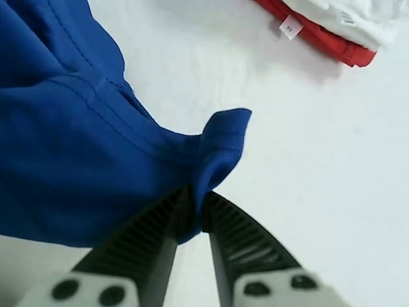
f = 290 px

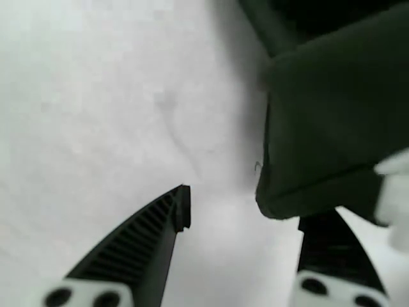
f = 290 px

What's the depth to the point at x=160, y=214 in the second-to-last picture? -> Roughly 4.4 inches
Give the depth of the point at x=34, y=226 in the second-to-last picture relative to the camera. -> Roughly 5.7 inches
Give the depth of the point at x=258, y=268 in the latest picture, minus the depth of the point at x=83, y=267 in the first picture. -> 3.3 inches
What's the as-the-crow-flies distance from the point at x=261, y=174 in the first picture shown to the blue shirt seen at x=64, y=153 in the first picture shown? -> Roughly 5.3 inches
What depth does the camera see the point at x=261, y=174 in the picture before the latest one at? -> Roughly 8.6 inches
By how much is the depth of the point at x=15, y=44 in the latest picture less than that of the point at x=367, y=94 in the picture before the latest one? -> 5.4 inches
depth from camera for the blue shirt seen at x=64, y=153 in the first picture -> Roughly 5.6 inches
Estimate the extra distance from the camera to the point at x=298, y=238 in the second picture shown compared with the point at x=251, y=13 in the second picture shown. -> Roughly 1.7 inches
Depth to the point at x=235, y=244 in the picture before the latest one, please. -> Roughly 3.8 inches
